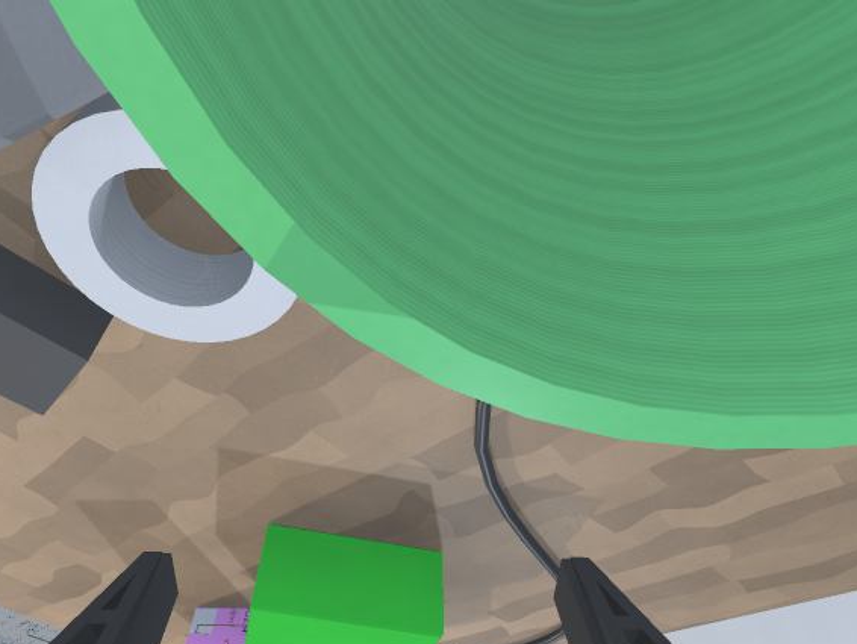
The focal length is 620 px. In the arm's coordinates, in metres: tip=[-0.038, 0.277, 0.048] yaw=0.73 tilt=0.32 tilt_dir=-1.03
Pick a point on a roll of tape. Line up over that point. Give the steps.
Roll of tape: at (130, 249)
Spot straight below the gripper: (385, 353)
Error right in the image ≈ -0.056 m
Error up in the image ≈ 0.037 m
Image right, in the arm's axes = (cos(yaw), sin(yaw)) = (cos(0.73), sin(0.73)) = (0.745, 0.667)
Image up, in the arm's axes = (-sin(yaw), cos(yaw)) = (-0.667, 0.745)
Move = error right × image right + error up × image up = -0.056 × (0.745, 0.667) + 0.037 × (-0.667, 0.745) = (-0.066, -0.010) m
Goal = tip + move = (-0.038, 0.277) + (-0.066, -0.010) = (-0.104, 0.267) m
Length of the move = √((-0.066)² + (-0.010)²) = 0.067 m
Already lined up (within 0.02 m)? 0.067 ≥ 0.02, so no
